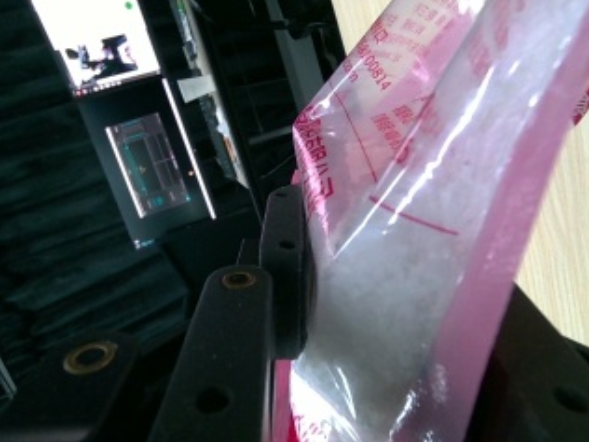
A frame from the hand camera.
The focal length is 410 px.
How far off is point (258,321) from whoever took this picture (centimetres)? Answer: Around 6.5 cm
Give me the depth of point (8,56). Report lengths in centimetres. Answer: Around 183.1 cm
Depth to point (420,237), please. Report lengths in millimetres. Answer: Around 69 mm
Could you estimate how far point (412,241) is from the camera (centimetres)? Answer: Around 7.0 cm
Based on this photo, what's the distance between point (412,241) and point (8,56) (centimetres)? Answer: Around 230.0 cm
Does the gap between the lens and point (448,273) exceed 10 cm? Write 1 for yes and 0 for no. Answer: 0
